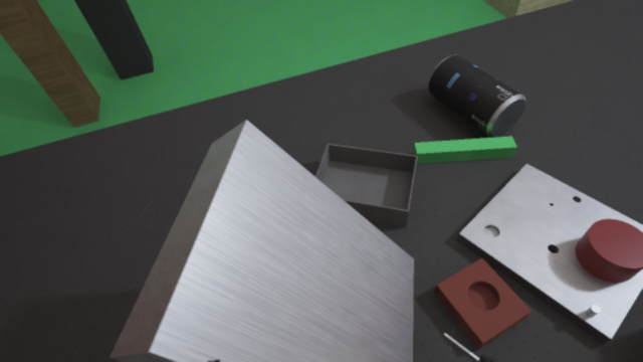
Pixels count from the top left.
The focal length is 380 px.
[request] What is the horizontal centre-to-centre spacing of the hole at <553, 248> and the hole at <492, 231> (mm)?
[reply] 60 mm.
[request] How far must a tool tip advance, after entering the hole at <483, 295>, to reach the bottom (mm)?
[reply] 11 mm.
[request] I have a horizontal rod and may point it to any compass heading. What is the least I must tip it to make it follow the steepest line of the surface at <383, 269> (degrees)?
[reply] 53 degrees.
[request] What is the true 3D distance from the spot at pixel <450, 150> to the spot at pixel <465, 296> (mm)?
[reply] 196 mm.
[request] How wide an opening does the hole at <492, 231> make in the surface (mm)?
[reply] 16 mm.
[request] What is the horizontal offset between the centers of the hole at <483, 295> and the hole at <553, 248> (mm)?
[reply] 98 mm.
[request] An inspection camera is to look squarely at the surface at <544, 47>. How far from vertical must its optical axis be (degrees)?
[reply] 0 degrees.
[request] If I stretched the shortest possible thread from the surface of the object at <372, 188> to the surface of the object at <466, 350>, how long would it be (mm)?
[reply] 123 mm.
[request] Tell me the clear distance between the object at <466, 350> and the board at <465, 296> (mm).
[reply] 6 mm.
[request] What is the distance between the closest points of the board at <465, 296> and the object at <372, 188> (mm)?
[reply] 79 mm.
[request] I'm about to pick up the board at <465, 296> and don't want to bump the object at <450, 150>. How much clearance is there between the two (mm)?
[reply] 152 mm.
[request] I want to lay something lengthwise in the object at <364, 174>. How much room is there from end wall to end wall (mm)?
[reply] 113 mm.
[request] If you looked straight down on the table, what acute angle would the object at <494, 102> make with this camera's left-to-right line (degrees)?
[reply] 60 degrees.
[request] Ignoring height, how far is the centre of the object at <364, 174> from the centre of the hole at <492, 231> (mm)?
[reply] 154 mm.
